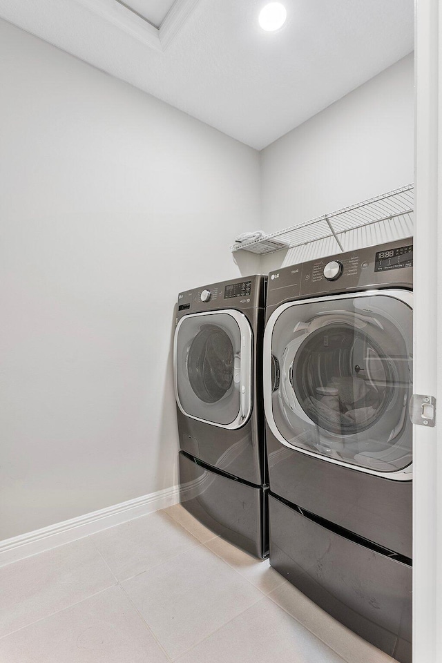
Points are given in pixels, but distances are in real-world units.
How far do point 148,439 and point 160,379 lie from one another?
35 cm

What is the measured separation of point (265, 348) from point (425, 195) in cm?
89

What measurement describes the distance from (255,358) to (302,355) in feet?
0.92

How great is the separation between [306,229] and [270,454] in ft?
4.81

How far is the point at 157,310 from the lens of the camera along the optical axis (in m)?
2.08

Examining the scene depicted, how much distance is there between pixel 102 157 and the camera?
189 cm

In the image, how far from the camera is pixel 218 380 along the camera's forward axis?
174 cm

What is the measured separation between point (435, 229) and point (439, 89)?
0.27 meters

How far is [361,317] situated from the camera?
1139 mm

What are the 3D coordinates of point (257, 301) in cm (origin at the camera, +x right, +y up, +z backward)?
(17, 14, -159)

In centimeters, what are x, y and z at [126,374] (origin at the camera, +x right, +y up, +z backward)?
(-53, -24, -195)

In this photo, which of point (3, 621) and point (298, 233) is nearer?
point (3, 621)

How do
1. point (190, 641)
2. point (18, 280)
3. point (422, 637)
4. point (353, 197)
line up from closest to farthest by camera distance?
point (422, 637) < point (190, 641) < point (18, 280) < point (353, 197)

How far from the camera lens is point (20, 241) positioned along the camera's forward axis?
163 cm

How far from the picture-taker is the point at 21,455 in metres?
1.61

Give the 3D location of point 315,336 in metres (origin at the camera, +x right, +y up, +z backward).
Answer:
(0.35, -0.02, -1.28)

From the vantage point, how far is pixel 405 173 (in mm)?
1806

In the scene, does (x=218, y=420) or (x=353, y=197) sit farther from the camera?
(x=353, y=197)

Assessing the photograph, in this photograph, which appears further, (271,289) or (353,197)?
(353,197)

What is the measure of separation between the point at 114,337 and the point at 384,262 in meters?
1.39

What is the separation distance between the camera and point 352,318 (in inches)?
45.8

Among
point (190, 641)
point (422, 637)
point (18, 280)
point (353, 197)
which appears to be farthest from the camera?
point (353, 197)

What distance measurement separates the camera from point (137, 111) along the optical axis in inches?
80.4
